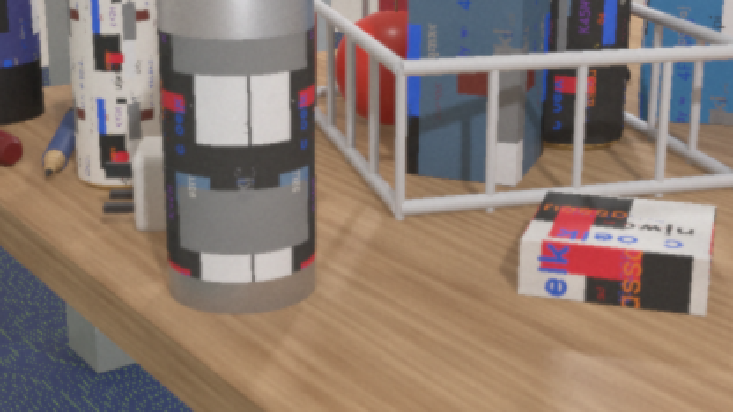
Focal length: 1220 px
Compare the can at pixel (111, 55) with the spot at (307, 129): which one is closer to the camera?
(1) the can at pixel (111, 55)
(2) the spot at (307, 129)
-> 2
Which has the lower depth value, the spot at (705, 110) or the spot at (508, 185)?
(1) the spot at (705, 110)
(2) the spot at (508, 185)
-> 2
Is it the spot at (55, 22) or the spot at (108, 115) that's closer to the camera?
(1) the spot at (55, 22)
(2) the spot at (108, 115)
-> 2
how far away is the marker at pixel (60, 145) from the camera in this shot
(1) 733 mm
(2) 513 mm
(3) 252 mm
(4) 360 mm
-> 1
